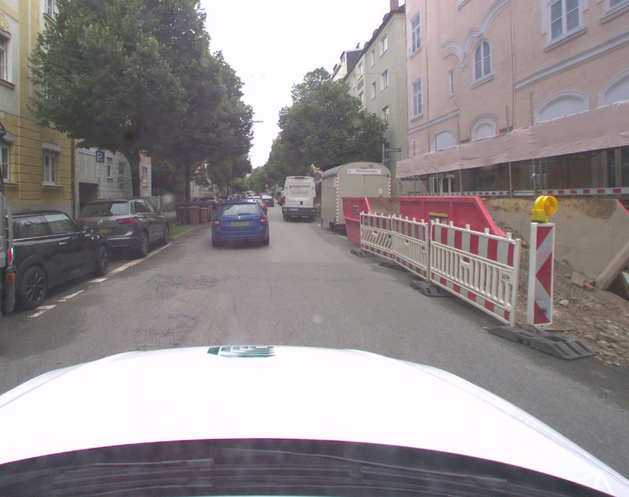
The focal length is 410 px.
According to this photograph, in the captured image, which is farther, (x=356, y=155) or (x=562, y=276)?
(x=356, y=155)

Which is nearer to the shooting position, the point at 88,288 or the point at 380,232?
the point at 88,288

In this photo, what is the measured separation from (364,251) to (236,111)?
58.9ft

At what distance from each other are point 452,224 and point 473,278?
3.68 ft

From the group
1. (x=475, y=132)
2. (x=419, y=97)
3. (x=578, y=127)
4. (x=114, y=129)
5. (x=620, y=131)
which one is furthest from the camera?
(x=419, y=97)

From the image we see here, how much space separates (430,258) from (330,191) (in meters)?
11.0

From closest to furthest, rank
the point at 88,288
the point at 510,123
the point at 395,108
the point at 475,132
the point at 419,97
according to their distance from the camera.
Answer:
the point at 88,288 → the point at 510,123 → the point at 475,132 → the point at 419,97 → the point at 395,108

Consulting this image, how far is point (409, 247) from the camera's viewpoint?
829cm

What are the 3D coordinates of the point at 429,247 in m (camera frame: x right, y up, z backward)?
(1.78, 0.05, -7.18)

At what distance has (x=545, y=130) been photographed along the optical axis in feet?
40.2

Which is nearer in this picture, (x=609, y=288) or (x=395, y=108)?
(x=609, y=288)

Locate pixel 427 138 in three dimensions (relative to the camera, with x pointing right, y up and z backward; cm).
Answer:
(552, 556, -2151)

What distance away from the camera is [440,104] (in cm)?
1976

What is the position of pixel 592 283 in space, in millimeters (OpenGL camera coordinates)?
(3739, -417, -6650)

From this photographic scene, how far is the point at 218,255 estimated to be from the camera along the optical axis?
1044 cm

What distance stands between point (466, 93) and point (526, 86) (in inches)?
146

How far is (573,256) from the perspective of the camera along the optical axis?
7.01 meters

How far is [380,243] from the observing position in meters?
10.2

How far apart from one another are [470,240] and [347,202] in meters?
8.59

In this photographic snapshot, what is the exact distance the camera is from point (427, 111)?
70.2ft

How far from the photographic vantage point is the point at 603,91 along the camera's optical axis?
36.9 ft

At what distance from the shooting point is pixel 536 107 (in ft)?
44.7

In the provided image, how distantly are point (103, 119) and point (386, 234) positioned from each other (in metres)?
9.28
